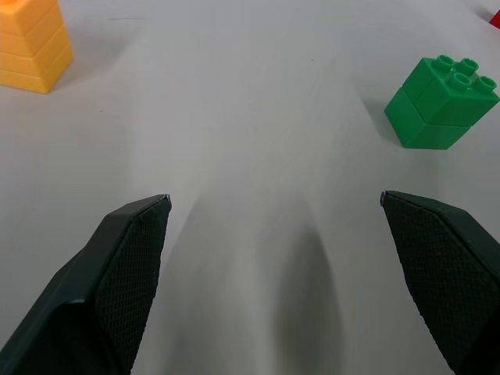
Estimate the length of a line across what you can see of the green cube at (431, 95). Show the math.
Physical size ≈ 4.3 cm
Edges: (411, 73), (466, 132)
Size in the image = √((466 − 411)² + (132 − 73)²) = 81 px
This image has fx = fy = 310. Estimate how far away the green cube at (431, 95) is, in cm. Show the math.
Distance from the camera = focal length × physical size / size in the image = 310 × 4.3 / 81 = 16.5 cm
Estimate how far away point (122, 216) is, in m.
0.07
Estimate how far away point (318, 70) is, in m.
0.20
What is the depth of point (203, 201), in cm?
12.5
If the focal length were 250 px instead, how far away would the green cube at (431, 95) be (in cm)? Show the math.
Distance from the camera = focal length × physical size / size in the image = 250 × 4.3 / 81 = 13.3 cm
